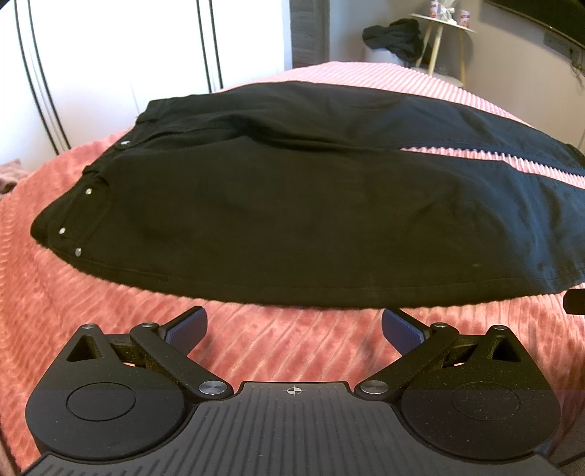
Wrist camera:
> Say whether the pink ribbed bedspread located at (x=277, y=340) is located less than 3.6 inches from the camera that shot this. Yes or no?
No
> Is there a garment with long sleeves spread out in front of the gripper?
Yes, there is.
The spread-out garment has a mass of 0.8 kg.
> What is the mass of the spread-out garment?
0.8 kg
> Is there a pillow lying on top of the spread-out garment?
No, there is no pillow on the garment.
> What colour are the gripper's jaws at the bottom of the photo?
The gripper's jaws are black.
